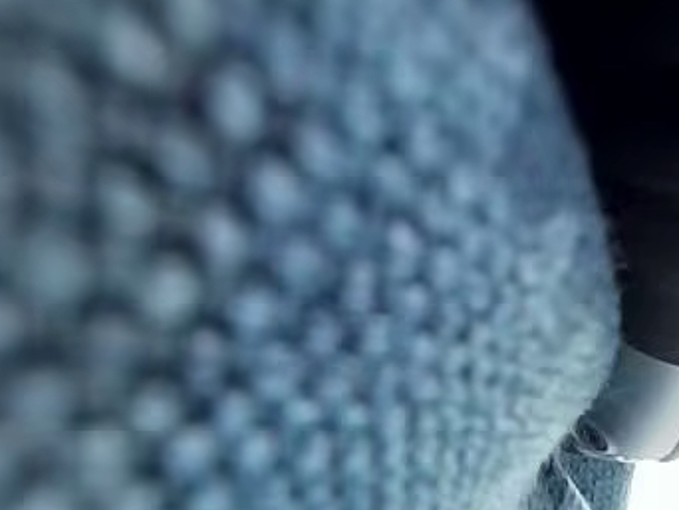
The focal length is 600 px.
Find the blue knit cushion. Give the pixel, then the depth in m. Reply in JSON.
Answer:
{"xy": [165, 310], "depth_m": 0.043}

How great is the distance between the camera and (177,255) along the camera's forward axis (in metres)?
0.04

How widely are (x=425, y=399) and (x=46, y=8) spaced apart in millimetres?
40

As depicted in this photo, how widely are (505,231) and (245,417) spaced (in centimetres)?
2.9

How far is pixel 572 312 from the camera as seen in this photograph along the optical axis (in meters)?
0.07

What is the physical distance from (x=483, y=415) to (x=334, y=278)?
0.94 inches

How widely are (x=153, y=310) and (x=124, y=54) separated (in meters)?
0.02

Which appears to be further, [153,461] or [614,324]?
[614,324]

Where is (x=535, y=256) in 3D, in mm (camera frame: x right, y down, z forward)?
(20, 0, 59)

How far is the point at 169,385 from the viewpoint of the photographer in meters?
0.04

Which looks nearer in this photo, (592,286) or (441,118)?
(441,118)

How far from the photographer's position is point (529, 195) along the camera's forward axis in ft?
0.18

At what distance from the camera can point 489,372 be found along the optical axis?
5.9 cm

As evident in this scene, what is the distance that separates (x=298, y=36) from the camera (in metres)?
0.04

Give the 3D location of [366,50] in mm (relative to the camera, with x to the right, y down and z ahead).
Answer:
(2, -15, 44)

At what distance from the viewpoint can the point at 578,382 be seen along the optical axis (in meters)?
0.07

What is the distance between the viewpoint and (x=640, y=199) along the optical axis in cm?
7.4
